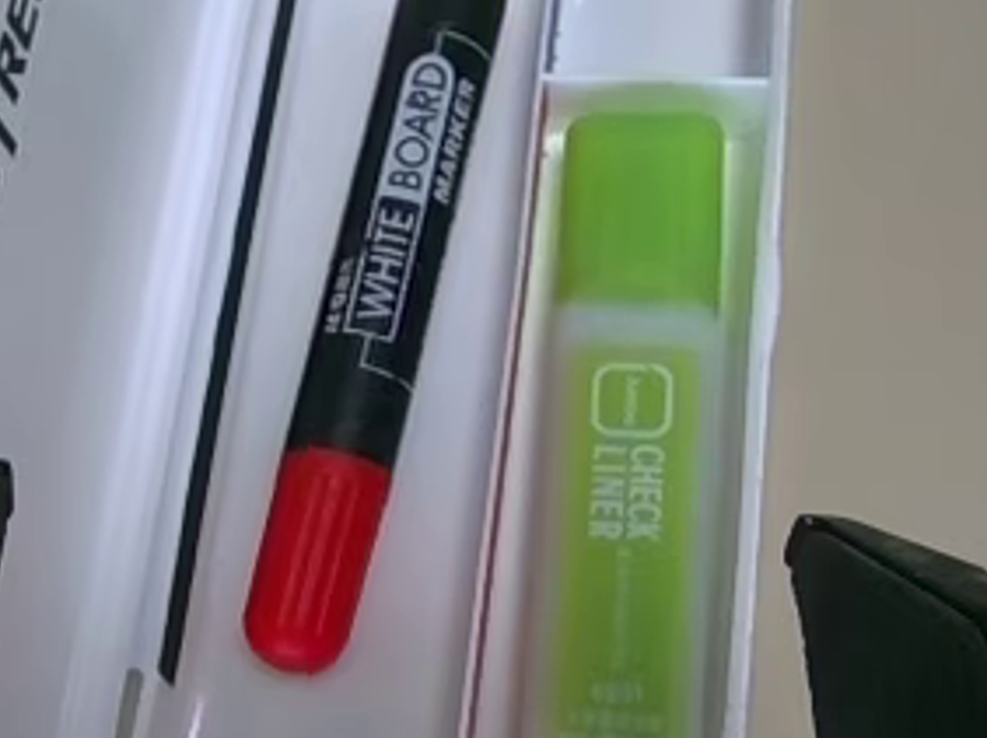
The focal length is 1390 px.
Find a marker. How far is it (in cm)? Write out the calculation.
Location: (376, 344)
Edges: (325, 297), (427, 323)
Size in the image = √((427 - 325)² + (323 - 297)²) = 105 px
True size ≈ 1.7 cm
Distance = focal length × true size / size in the image = 1390 × 1.7 / 105 = 22.5 cm
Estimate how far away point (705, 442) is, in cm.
20.7
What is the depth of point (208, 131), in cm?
23.2
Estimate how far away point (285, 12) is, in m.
0.25
